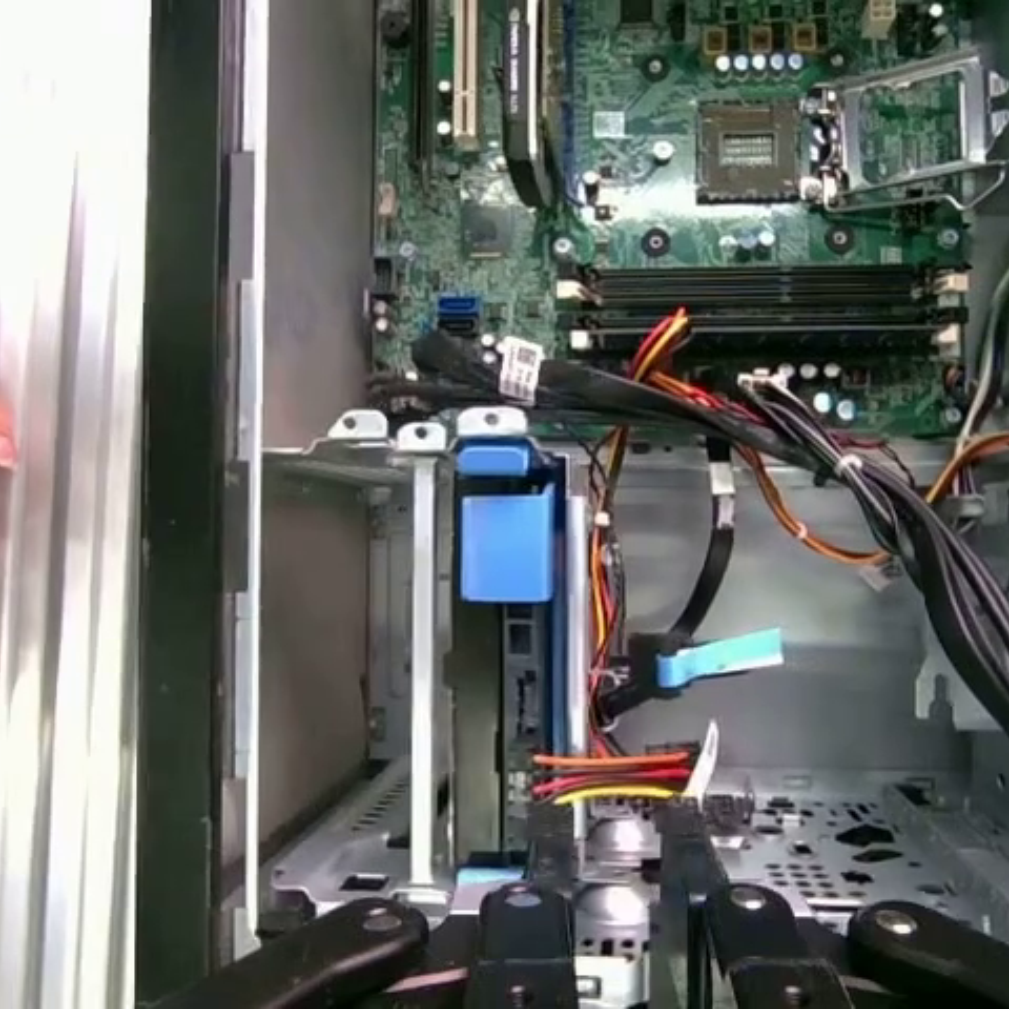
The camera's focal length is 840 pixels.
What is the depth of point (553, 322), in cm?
34.9
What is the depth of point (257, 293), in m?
0.203
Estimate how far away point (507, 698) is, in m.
0.210
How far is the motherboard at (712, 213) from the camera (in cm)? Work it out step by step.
Actual size ≈ 24.3 cm
Endpoints: (374, 206), (965, 219)
Apparent size = √((965 - 374)² + (219 - 206)²) = 591 px
Distance = focal length · actual size / apparent size = 840 · 24.3 / 591 = 34.5 cm
